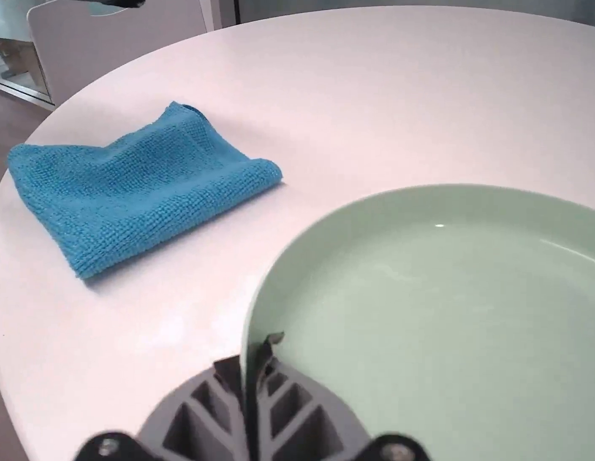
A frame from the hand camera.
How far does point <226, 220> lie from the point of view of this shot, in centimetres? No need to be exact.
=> 21 centimetres
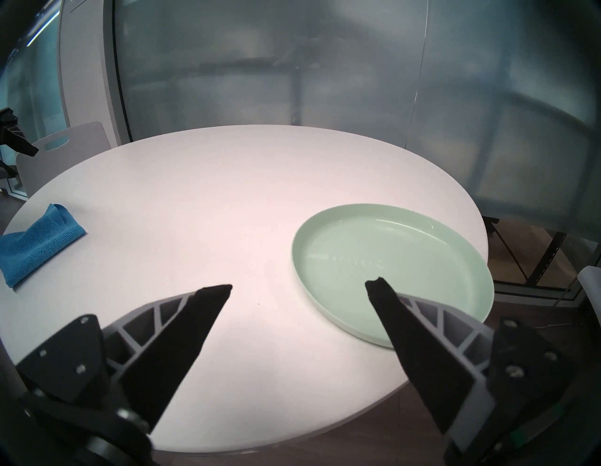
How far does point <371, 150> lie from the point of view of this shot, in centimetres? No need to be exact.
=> 57 centimetres
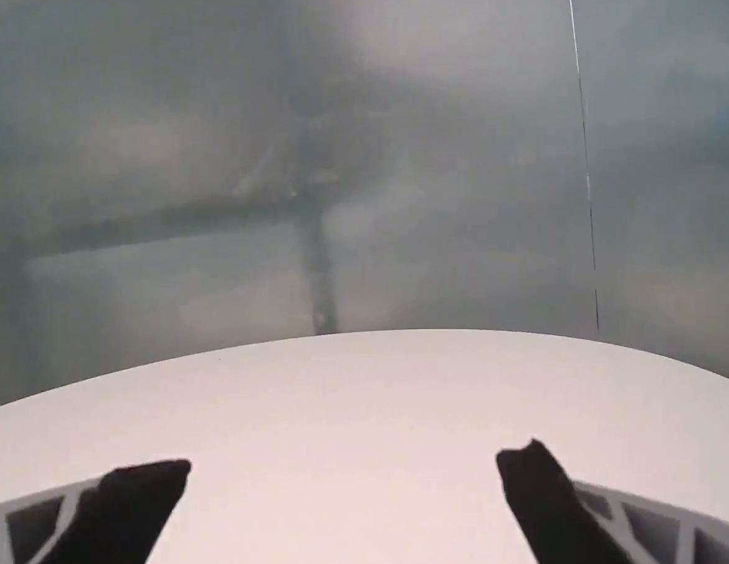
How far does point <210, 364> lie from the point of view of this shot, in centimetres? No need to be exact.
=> 82 centimetres
